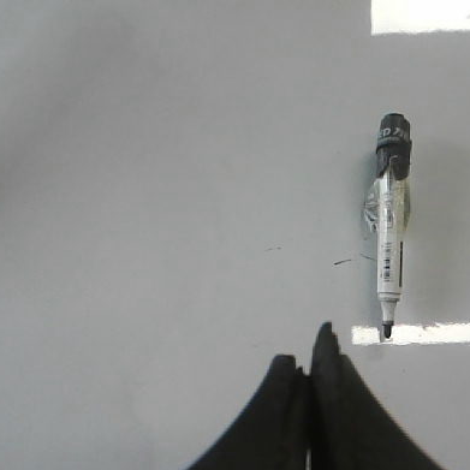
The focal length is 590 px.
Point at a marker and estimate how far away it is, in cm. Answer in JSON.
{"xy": [386, 210], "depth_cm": 35.7}
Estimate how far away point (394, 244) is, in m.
0.35
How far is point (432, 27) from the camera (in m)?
0.41
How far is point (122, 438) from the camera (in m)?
0.35
